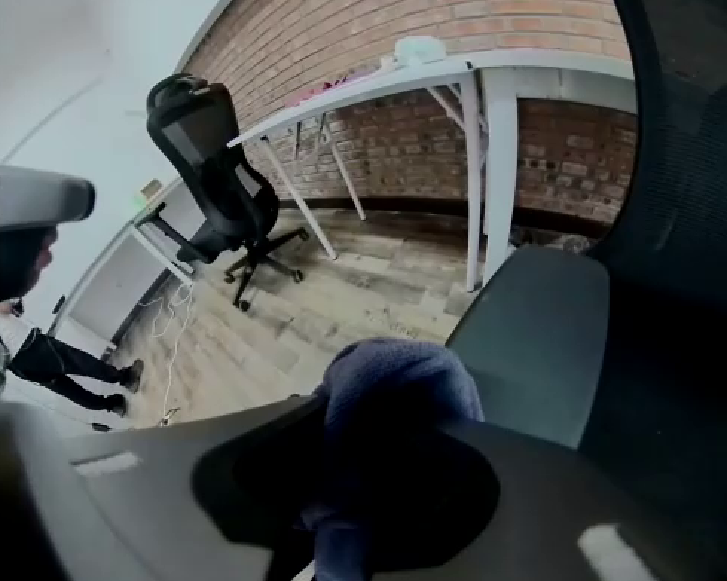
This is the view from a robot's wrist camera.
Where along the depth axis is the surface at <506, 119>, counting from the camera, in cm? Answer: Close to 29.3cm.
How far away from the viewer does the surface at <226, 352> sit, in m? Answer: Close to 1.062m.
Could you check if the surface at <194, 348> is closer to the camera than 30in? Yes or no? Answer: no
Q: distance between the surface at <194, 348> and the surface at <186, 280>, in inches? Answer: Just about 31.8in.
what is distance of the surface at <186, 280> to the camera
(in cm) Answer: Its depth is about 163.7cm.
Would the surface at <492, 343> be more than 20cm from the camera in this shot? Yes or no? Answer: no
